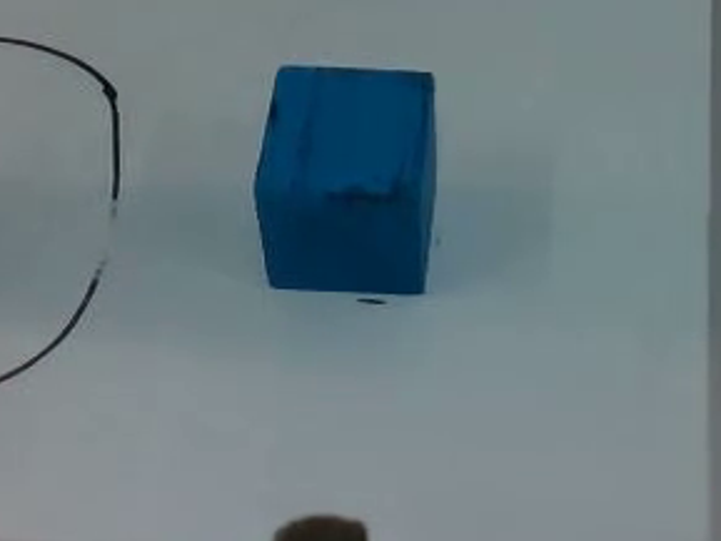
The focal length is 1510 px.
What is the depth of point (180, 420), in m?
0.452
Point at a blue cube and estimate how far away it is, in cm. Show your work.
Position in the image: (345, 183)
Endpoints: (339, 289), (351, 70)
Span in the image = √((351 - 339)² + (289 - 70)²) = 219 px
Real span ≈ 6.8 cm
Distance = focal length · real span / span in the image = 1510 · 6.8 / 219 = 46.9 cm
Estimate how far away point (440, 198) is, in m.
0.503
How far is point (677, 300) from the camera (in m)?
0.473
